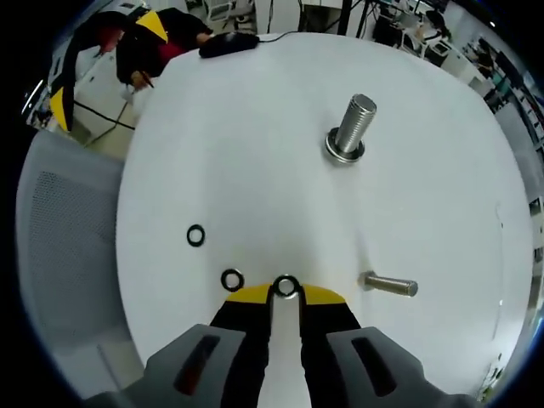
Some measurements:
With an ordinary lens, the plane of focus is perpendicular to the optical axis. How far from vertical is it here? roughly 73 degrees
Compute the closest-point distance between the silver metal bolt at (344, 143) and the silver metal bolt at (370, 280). roughly 8.9 cm
